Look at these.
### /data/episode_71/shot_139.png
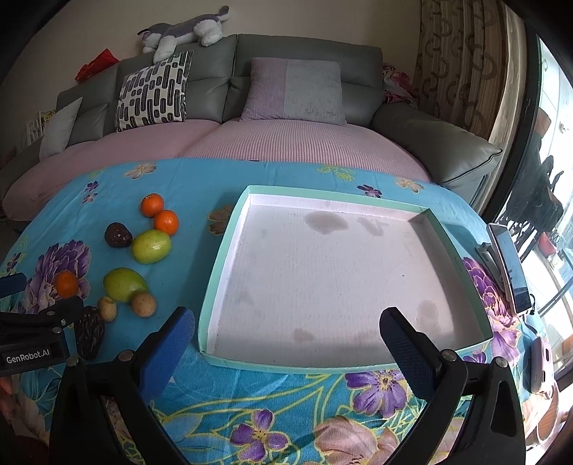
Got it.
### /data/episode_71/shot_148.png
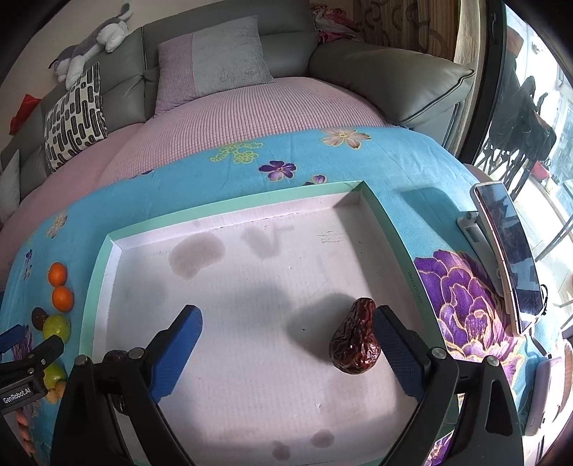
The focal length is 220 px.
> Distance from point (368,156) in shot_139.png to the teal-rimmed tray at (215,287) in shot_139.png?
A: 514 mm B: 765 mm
A
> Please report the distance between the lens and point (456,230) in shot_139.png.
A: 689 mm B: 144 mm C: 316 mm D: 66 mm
C
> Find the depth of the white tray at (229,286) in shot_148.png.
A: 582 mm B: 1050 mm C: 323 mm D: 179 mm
D
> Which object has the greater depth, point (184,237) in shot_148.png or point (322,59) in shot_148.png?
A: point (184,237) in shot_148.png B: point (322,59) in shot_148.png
B
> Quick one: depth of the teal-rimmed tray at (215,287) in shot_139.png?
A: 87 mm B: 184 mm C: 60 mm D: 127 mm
B
